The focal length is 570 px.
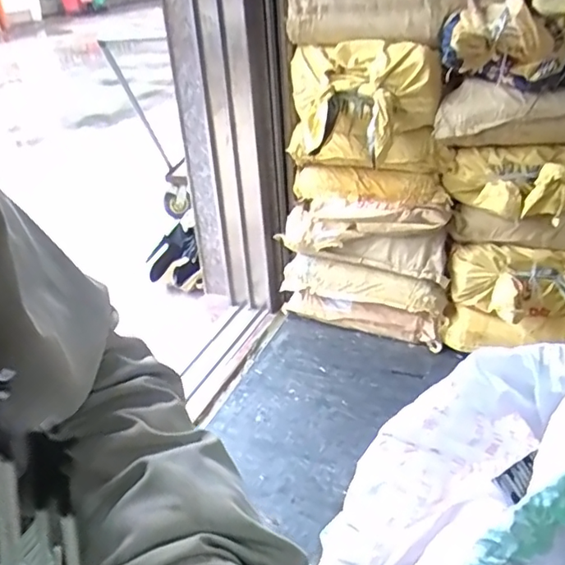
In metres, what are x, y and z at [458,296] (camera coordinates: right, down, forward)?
(0.480, 0.037, 1.556)

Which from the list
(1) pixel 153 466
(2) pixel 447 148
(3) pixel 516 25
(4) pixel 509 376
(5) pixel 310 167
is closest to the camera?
(1) pixel 153 466

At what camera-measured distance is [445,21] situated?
1.422m

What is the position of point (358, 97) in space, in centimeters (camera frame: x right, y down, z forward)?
(19.2, -46.7, 143.9)

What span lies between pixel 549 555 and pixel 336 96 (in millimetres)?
1283

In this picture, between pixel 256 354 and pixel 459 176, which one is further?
pixel 256 354

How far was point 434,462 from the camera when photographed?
0.627 metres

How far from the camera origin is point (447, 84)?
4.557 feet

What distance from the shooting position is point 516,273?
1436 millimetres

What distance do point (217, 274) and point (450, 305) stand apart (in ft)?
2.636

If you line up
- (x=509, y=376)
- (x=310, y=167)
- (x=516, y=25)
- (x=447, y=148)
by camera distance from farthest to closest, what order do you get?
(x=310, y=167) → (x=447, y=148) → (x=516, y=25) → (x=509, y=376)

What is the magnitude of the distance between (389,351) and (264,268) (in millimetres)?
474

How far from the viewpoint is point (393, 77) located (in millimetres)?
1439

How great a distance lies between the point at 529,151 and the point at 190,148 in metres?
0.978

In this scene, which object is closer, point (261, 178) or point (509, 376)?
point (509, 376)

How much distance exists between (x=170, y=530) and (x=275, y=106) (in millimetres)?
1539

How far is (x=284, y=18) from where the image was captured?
1472mm

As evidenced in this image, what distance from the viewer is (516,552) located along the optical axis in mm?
389

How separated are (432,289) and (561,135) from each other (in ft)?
1.647

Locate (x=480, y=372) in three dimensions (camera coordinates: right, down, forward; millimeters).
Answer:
(214, 98, 620)

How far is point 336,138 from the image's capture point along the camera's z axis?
154.2cm

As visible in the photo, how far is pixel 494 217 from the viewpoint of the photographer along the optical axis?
54.67 inches

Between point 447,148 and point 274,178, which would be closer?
point 447,148
